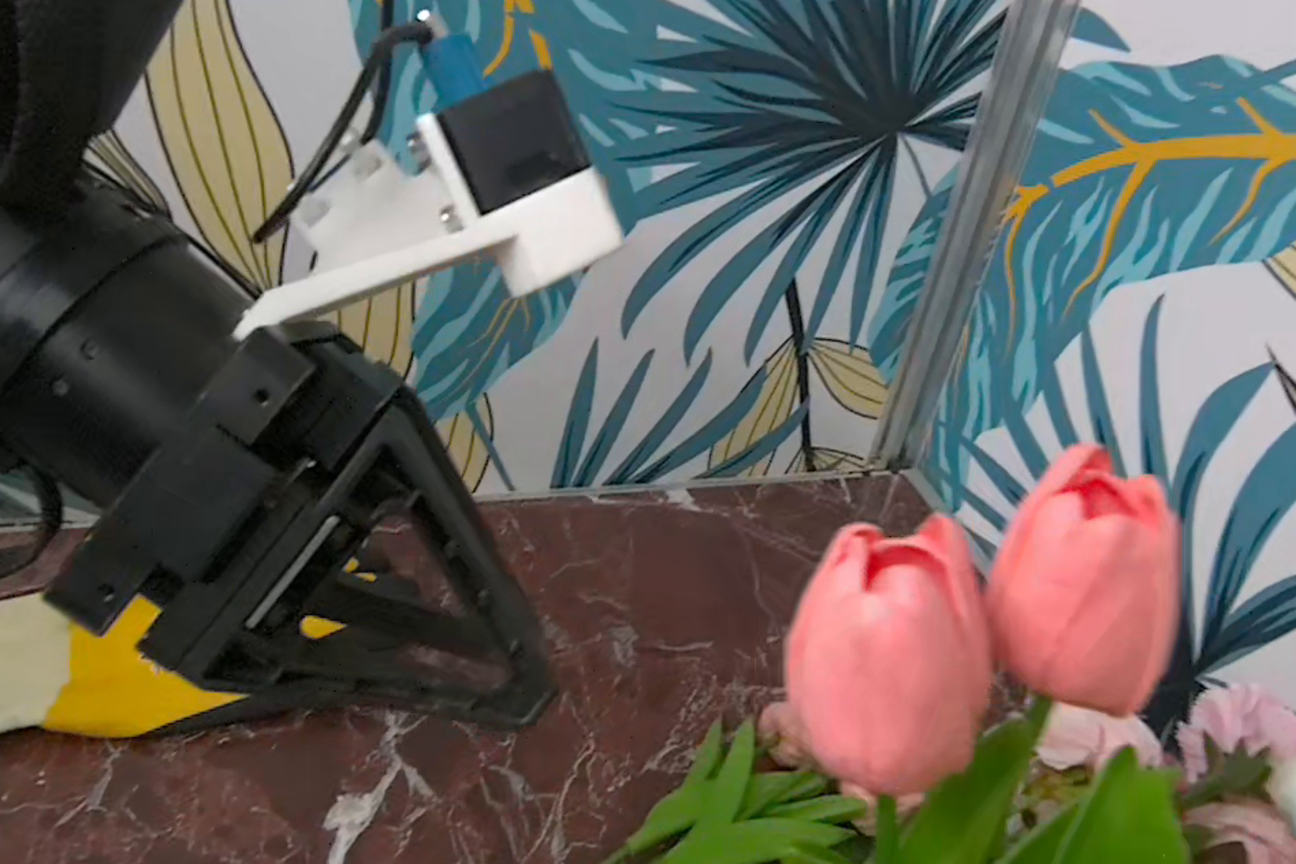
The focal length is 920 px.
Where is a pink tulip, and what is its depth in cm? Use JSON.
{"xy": [1083, 587], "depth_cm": 16.5}
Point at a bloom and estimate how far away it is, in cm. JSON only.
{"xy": [1237, 718], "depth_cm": 43.2}
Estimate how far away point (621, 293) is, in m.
0.691
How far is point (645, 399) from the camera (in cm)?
75.0
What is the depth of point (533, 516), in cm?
66.0
